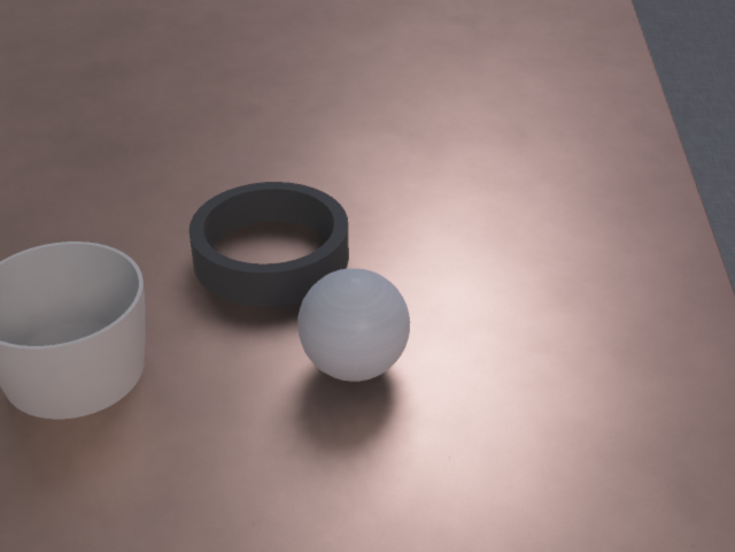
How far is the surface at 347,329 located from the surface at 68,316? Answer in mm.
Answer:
about 166 mm
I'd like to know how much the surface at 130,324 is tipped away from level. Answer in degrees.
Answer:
about 86 deg
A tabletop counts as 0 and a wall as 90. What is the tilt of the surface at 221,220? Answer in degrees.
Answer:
about 90 deg
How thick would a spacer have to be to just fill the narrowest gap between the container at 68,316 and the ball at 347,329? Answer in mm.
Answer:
about 77 mm
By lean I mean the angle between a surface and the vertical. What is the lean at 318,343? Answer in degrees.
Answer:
about 13 deg
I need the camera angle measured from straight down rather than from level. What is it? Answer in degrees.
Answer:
about 52 deg
